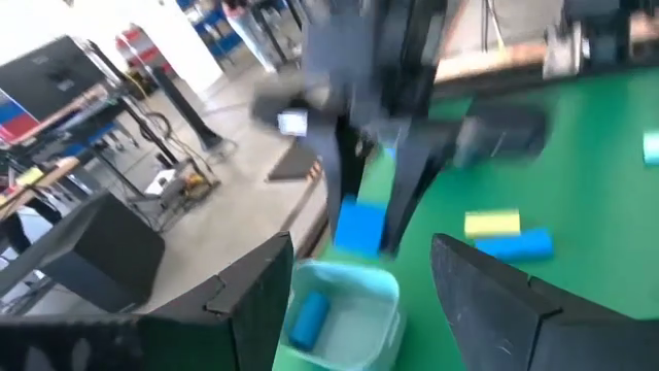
Determine the axial distance between the fingertips and the blue block. Report lengths in centimeters. 9.3cm
